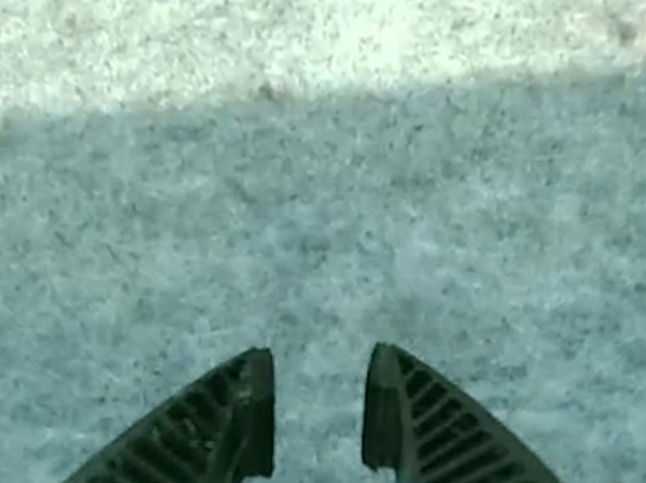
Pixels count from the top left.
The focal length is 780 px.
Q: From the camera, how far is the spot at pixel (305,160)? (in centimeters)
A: roughly 16.0 centimeters
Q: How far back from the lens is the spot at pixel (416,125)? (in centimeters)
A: roughly 15.9 centimeters
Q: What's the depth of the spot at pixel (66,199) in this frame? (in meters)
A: roughly 0.163 meters
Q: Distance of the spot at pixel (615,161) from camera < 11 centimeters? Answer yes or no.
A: no
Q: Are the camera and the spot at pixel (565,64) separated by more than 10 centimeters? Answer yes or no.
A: yes
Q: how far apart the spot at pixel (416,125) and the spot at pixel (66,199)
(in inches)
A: roughly 2.9 inches
